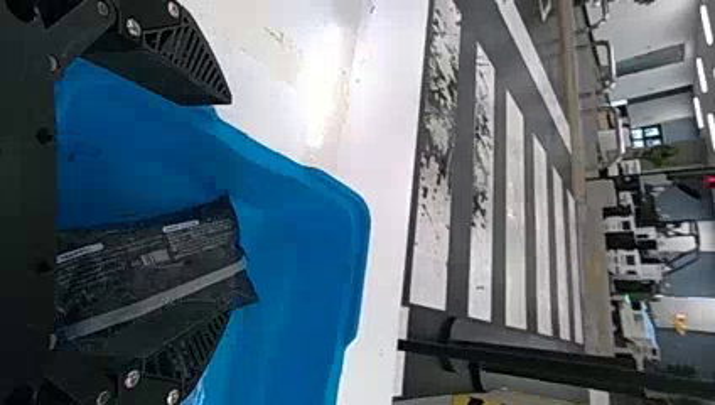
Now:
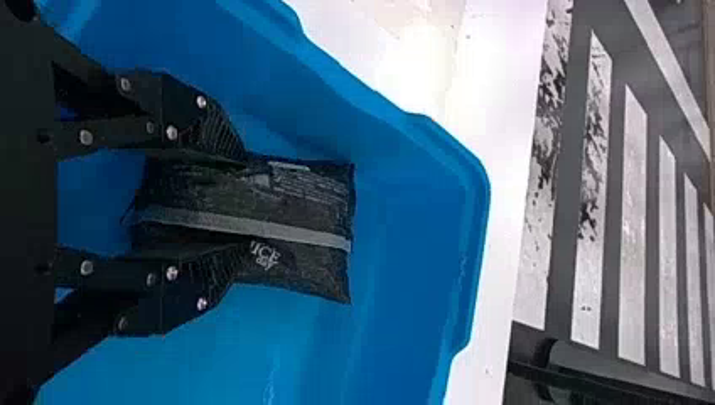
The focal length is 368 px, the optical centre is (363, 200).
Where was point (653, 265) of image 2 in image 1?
[531, 245]
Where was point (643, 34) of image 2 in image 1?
[518, 46]
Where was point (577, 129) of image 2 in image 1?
[468, 130]
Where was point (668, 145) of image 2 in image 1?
[540, 142]
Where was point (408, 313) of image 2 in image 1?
[311, 317]
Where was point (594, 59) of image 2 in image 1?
[480, 67]
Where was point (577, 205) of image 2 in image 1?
[470, 197]
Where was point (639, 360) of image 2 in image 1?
[522, 326]
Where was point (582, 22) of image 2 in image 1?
[468, 35]
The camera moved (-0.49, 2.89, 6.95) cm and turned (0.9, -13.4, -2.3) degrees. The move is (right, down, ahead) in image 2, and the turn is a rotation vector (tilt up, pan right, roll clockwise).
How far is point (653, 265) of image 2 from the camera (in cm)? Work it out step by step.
Match in image 1: (531, 245)
Lens distortion: small
With the camera's turn undone = (531, 245) rotated by (-0.9, 13.4, 2.3) degrees = (648, 268)
Shift in x = 648 - 653 = -5 px, too small to triangulate
Depth by eye ≈ 318.3 cm
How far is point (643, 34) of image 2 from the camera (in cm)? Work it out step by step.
Match in image 1: (518, 46)
Lens distortion: small
With the camera's turn undone = (518, 46) rotated by (-0.9, 13.4, 2.3) degrees = (638, 40)
Shift in y = 40 - 34 = 6 px, too small to triangulate
Depth by eye ≈ 368.9 cm
